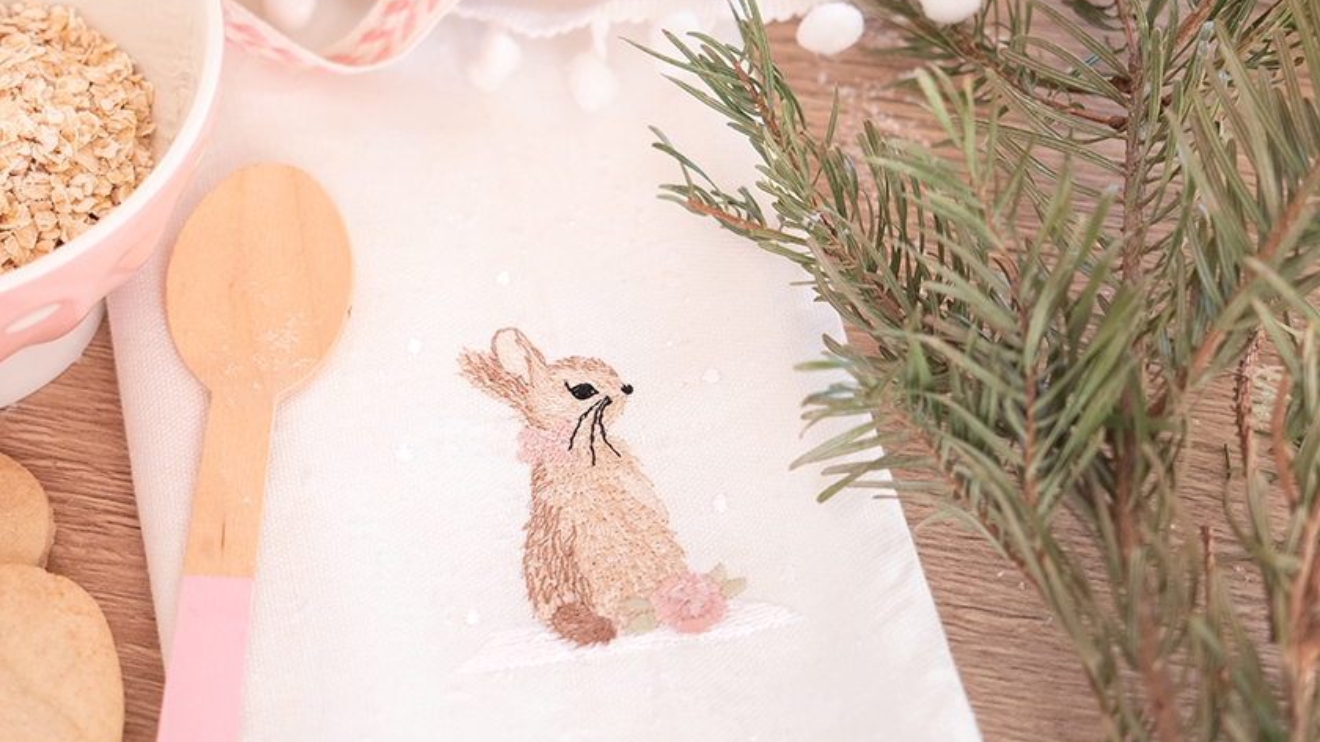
Query: From the camera's point of view, is the embroidered bunny near column 591, row 503 or the spot at column 547, row 41 farther away?
Result: Given the spot at column 547, row 41 and the embroidered bunny near column 591, row 503, the farther one from the lens is the spot at column 547, row 41.
Query: I want to know how far the spot at column 308, row 459 is from the embroidered bunny near column 591, row 503.
Result: The actual distance between the spot at column 308, row 459 and the embroidered bunny near column 591, row 503 is close to 2.8 inches.
Query: The spot at column 547, row 41 from the spot at column 670, row 316, distance?
Result: The real-world distance between the spot at column 547, row 41 and the spot at column 670, row 316 is approximately 4.0 inches.
Query: Tell me the distance from the camera to the spot at column 882, row 657.
Result: The distance from the camera to the spot at column 882, row 657 comes out to 16.1 inches.
Query: Could you estimate how far the spot at column 308, row 459 is from the camera?
Result: From the viewpoint of this photo, the spot at column 308, row 459 is 17.1 inches away.
Query: Estimate the distance from the camera to the spot at column 670, row 316.
Result: From the viewpoint of this photo, the spot at column 670, row 316 is 18.0 inches away.
